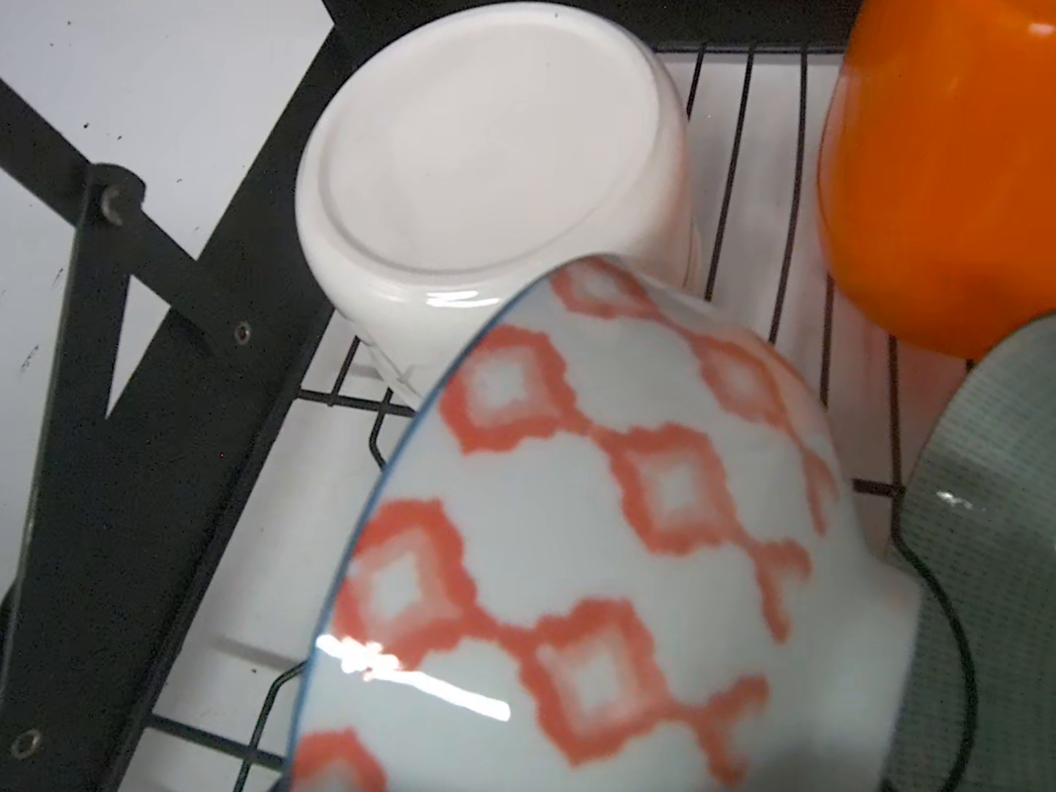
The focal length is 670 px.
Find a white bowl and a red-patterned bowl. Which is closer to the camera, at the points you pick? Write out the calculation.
White bowl: pixel (496, 149), depth ≈ 16.3 cm
Red-patterned bowl: pixel (615, 640), depth ≈ 6.4 cm
Depths: 6.4 < 16.3
Answer: red-patterned bowl
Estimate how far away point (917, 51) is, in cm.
13.7
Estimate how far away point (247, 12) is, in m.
0.353
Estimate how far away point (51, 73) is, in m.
0.362
